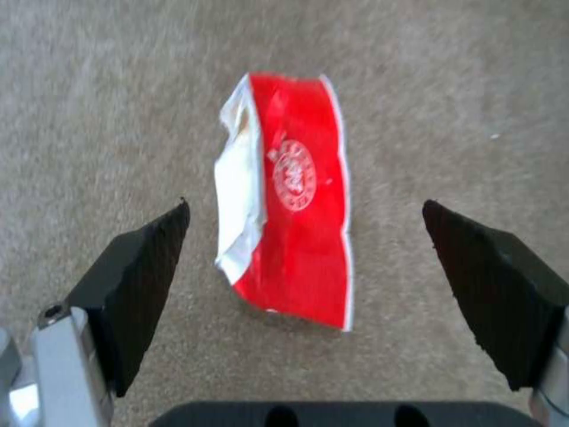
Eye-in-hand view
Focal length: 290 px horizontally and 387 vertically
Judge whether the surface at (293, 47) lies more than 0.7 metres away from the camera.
No.
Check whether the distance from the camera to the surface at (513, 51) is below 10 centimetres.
No.
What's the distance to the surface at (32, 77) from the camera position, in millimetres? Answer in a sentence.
The z-distance from the camera to the surface at (32, 77) is 217 millimetres.
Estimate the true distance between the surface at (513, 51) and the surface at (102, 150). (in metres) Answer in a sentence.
distance from the surface at (513, 51) to the surface at (102, 150) is roughly 0.432 metres
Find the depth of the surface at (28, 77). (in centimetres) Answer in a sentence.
The camera is separated from the surface at (28, 77) by 21.6 centimetres.
